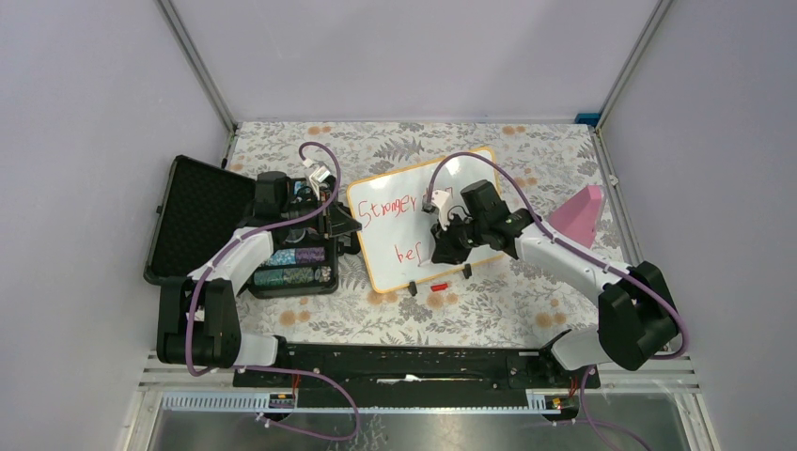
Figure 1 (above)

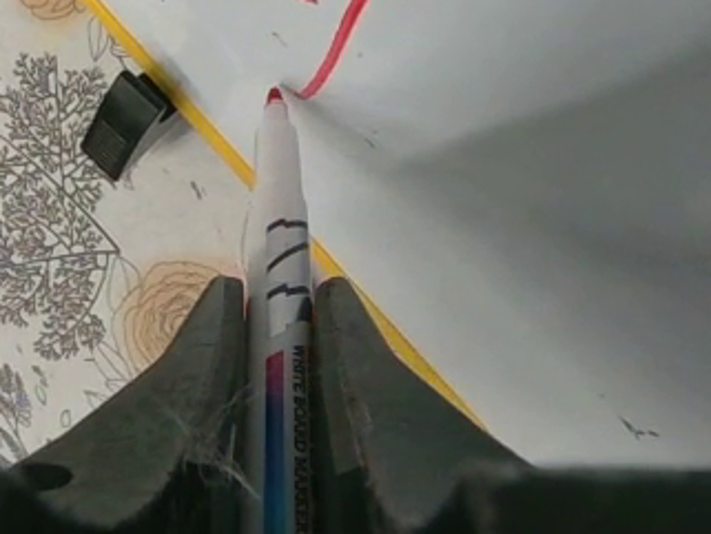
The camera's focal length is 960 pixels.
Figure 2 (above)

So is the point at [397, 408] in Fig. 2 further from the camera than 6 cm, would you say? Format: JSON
{"result": true}

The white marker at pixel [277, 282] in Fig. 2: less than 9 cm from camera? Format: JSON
{"result": false}

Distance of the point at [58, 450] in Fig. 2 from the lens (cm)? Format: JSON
{"result_cm": 8.3}

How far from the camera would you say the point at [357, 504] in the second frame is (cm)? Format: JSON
{"result_cm": 6.8}

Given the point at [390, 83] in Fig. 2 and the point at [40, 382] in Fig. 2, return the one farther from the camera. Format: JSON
{"result": "point at [40, 382] in Fig. 2"}

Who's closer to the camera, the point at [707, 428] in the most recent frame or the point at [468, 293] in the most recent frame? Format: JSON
{"result": "point at [707, 428] in the most recent frame"}

